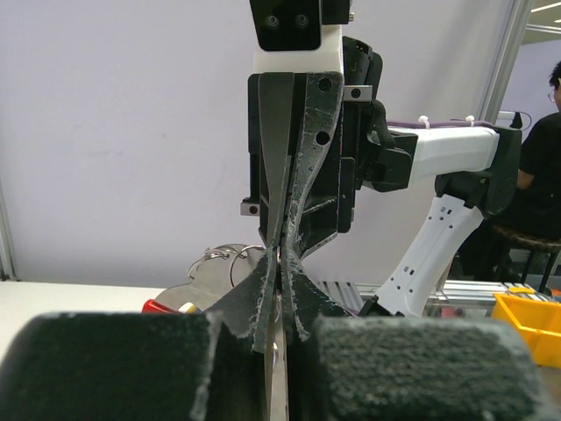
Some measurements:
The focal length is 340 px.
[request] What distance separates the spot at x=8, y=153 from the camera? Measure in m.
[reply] 0.686 metres
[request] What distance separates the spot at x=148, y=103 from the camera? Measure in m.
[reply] 0.656 metres
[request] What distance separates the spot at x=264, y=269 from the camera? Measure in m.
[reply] 0.127 metres
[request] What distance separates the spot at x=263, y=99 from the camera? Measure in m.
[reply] 0.203 metres
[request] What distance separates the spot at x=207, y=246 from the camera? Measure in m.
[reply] 0.781 metres
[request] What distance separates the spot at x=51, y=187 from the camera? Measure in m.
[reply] 0.714 metres
